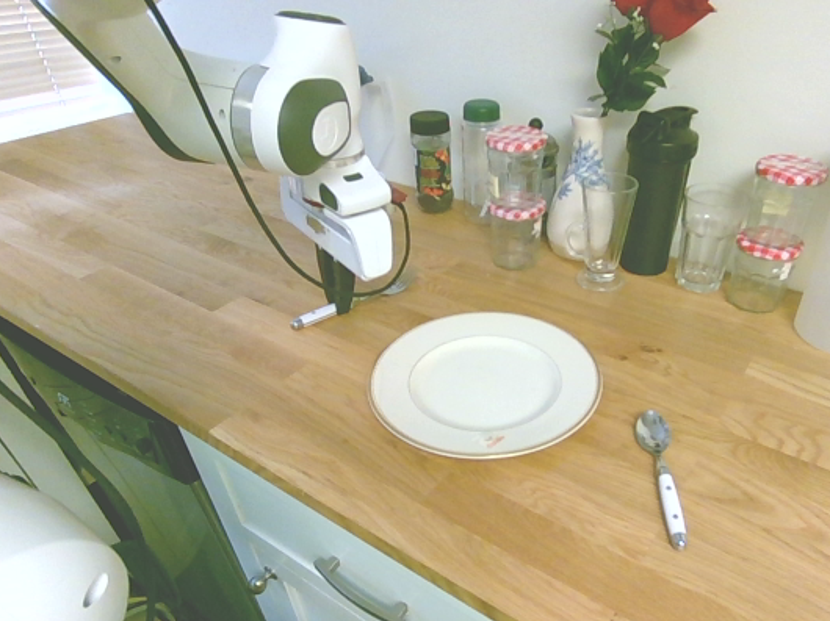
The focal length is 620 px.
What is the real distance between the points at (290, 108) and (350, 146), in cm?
12.5
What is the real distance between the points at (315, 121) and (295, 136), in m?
0.024
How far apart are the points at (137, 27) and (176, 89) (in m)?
0.062
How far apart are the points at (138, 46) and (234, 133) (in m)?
0.091
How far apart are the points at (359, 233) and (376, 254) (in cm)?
3.2
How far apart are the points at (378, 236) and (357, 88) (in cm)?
15.0
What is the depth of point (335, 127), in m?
0.588
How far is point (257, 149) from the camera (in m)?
0.554
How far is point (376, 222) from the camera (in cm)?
67.3
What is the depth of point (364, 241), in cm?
66.8
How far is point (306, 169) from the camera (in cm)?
57.8
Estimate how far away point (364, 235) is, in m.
0.666
